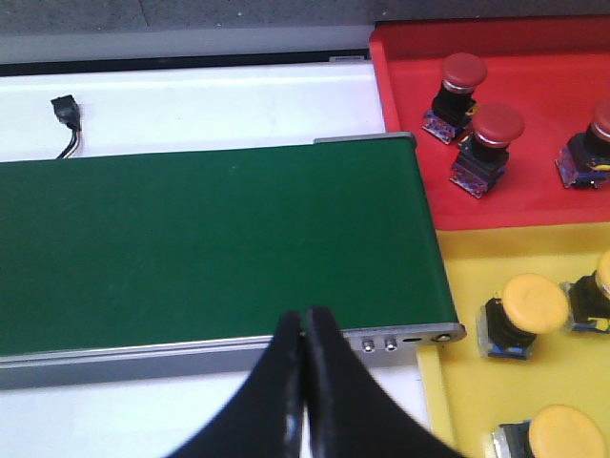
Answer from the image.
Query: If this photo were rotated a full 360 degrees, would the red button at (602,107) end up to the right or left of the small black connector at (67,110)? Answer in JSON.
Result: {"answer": "right"}
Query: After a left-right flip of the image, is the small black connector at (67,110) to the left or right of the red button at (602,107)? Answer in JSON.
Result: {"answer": "right"}
